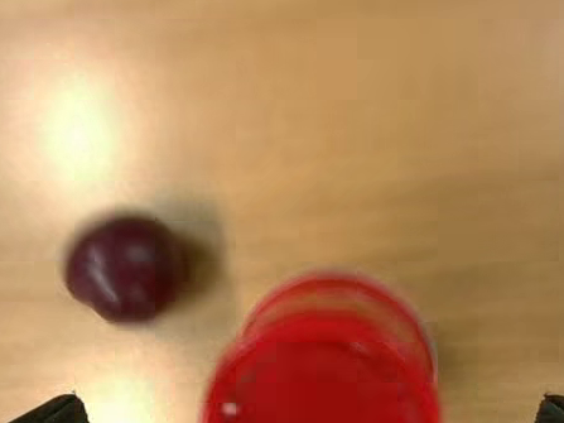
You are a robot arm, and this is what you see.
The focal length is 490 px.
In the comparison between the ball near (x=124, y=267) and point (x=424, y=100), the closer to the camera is the ball near (x=124, y=267).
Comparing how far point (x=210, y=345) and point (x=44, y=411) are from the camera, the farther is point (x=210, y=345).
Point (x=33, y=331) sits 253 millimeters from the camera.
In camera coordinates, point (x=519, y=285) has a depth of 224 millimeters.
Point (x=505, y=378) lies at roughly 217 millimeters from the camera.
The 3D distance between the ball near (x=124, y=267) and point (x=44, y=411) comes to 129 millimeters.
